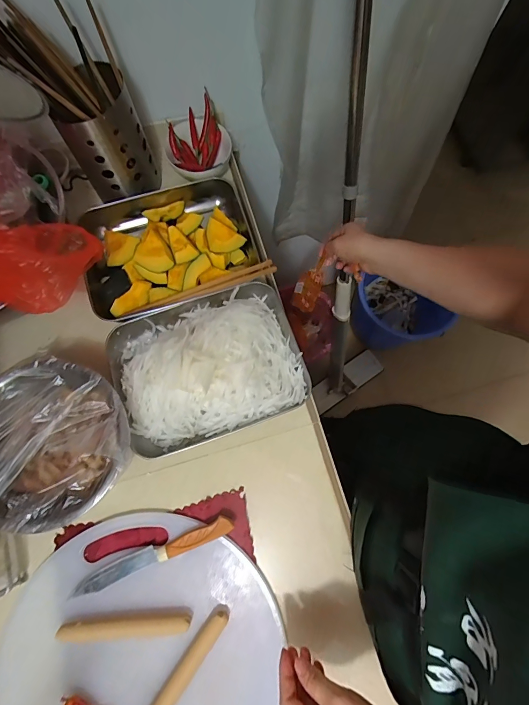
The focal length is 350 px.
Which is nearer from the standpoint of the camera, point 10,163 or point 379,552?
point 379,552

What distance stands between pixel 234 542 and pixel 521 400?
125.0cm

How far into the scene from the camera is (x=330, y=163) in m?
0.765

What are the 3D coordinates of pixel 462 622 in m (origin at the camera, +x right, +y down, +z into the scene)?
(0.132, 0.180, 0.232)

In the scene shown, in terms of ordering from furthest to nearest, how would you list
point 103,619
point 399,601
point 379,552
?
point 103,619, point 379,552, point 399,601

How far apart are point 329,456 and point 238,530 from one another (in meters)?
0.158

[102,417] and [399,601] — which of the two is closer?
[399,601]

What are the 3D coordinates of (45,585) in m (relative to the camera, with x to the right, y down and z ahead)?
(-0.277, 0.295, 0.440)

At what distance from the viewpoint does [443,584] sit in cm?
24.0

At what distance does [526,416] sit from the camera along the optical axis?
1.231 metres

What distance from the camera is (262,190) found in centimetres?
82.2

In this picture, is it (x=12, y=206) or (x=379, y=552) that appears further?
(x=12, y=206)

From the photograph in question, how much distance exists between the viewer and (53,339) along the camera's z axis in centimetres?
53.9

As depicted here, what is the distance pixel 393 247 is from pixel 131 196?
0.414m

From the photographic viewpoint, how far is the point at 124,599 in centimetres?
43.3

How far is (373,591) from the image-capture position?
14.43 inches

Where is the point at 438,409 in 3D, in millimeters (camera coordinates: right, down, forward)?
(673, 219, 1346)

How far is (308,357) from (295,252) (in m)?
0.401

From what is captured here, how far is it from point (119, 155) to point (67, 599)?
607mm

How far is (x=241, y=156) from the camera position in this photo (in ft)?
2.377

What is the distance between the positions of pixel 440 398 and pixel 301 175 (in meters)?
1.003

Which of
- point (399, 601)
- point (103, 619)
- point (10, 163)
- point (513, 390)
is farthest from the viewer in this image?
point (513, 390)

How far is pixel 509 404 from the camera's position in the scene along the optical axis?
126.4cm
